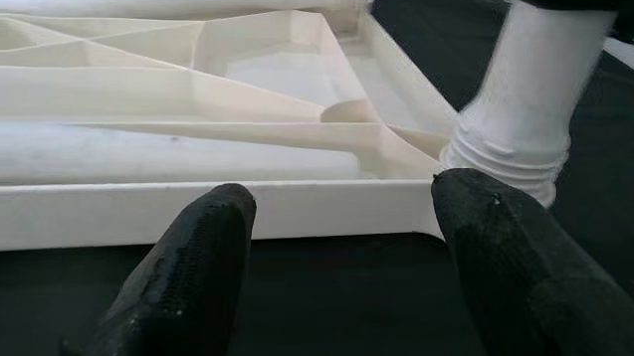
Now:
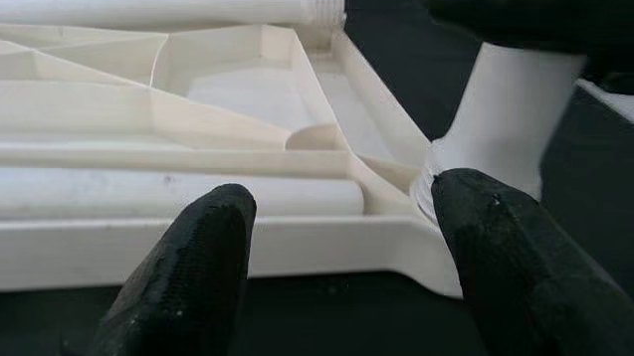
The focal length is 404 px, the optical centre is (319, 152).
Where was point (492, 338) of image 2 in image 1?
on the gripper
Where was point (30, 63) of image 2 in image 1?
[81, 51]
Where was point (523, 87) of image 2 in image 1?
[543, 50]
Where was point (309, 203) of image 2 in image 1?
[342, 169]
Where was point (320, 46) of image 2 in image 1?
[348, 30]
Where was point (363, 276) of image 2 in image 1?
[394, 237]
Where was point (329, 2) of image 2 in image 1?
out of view
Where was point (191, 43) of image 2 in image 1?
[225, 29]
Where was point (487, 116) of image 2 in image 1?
[510, 81]
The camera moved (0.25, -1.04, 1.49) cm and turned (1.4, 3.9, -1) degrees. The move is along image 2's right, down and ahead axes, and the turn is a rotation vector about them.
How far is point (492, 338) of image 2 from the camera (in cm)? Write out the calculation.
In image 1: it moves with the camera, so can't triangulate
Depth by eye ≈ 7.2 cm
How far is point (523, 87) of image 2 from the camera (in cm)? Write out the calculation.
In image 1: (543, 50)
Lens distortion: small
Corrected for the turn = (543, 50) rotated by (-1.4, -3.9, 1) degrees = (509, 67)
Shift in y = 67 - 87 = -20 px
Pixels from centre = 67 - 152 = -85 px
Depth = (focal length · move down - pixels from centre · move ahead) / shift = (404 · (-1.04) - (-85) · 1.49) / (-20) = (-420.16 - (-126.65)) / (-20) = -293.51 / (-20) = 14.7 cm
